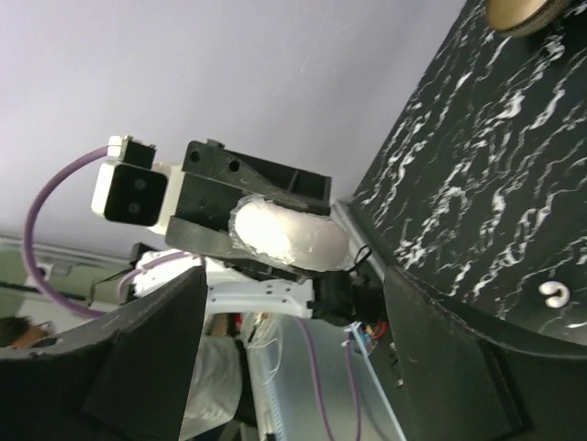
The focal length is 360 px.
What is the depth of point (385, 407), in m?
0.569
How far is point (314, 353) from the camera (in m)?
0.788
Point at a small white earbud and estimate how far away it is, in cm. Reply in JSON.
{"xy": [553, 288], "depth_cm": 39.2}
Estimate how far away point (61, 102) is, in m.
0.618
